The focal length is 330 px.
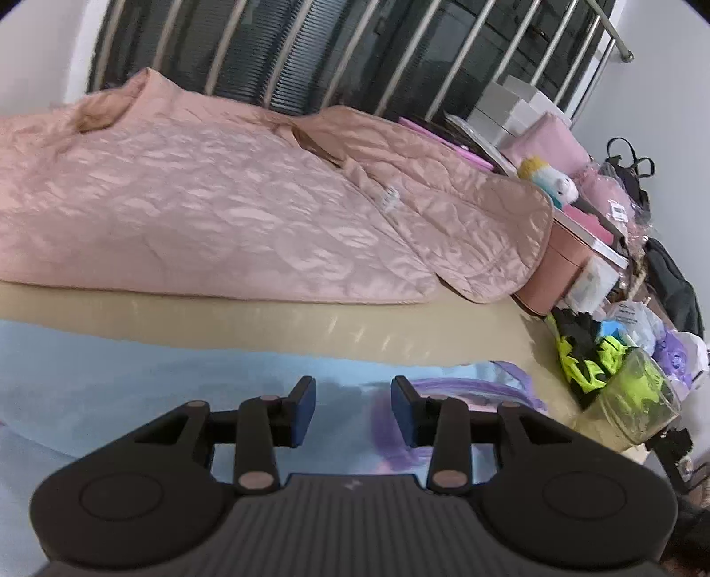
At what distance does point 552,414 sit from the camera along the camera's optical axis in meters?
0.287

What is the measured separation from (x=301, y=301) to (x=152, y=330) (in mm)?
122

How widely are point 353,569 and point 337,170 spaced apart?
59.6 centimetres

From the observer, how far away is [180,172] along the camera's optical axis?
1.148ft

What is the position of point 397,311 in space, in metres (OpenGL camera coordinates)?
(0.041, -0.008, -0.314)

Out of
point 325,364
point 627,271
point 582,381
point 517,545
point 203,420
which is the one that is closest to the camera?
point 517,545

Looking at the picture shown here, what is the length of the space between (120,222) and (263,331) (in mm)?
172

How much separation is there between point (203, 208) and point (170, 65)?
21.05 inches

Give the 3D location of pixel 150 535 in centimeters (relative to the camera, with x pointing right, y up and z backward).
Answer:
(-3.5, -4.0, -3.8)

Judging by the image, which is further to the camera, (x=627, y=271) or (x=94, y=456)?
(x=627, y=271)

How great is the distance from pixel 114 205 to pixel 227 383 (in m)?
0.222

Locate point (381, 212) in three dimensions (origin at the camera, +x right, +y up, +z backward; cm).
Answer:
(4.0, 13.0, -46.7)

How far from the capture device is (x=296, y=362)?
21.5 centimetres

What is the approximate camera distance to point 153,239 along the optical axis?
0.792ft

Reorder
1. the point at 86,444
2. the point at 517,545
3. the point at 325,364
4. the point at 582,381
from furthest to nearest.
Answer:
the point at 582,381, the point at 325,364, the point at 86,444, the point at 517,545

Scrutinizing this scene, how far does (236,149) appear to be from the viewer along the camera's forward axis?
46.9 centimetres

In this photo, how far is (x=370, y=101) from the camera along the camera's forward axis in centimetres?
72.9

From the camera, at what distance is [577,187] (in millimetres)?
601

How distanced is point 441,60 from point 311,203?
62.4 cm

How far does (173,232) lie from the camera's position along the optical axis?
258 mm

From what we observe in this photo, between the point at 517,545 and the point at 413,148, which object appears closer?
the point at 517,545

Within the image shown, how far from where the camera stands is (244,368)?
0.640 feet

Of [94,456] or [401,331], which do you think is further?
[401,331]
